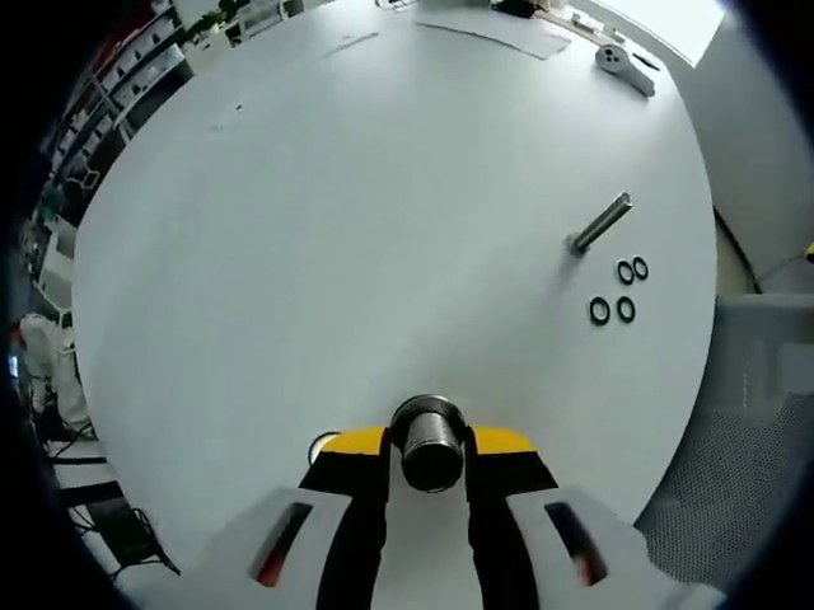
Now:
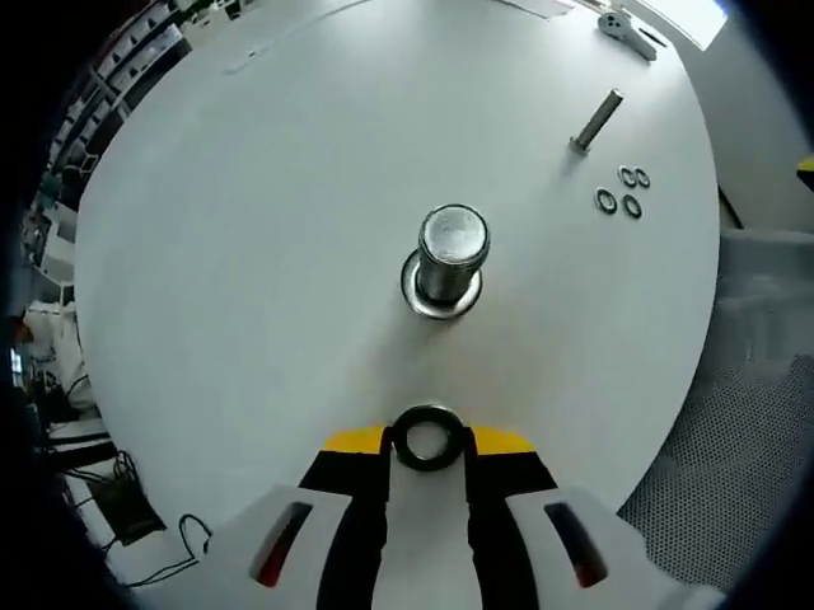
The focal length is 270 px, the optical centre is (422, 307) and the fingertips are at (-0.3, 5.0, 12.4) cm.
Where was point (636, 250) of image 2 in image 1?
[630, 351]
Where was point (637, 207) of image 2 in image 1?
[632, 309]
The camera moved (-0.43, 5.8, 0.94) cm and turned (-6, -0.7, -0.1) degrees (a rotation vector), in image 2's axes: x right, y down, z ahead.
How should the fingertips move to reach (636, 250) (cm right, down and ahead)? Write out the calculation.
Same point in image 1: (630, 351)
Lens distortion: too large to triangulate
Depth by eye ~ 13.5 cm
Right of the camera ~ 14.3 cm
Down from the camera ~ -3.8 cm
Offset = (right, down, depth) - fingertips = (14.3, -3.8, 13.5) - (-0.3, 5.0, 12.4) = (14.6, -8.8, 1.1) cm
Between the fingers? no
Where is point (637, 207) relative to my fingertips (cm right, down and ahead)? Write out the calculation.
Same point in image 1: (632, 309)
Lens distortion: too large to triangulate
Depth by eye ~ 14.0 cm
Right of the camera ~ 15.8 cm
Down from the camera ~ -7.3 cm
Offset = (right, down, depth) - fingertips = (15.8, -7.3, 14.0) - (-0.3, 5.0, 12.4) = (16.1, -12.3, 1.6) cm
Between the fingers? no
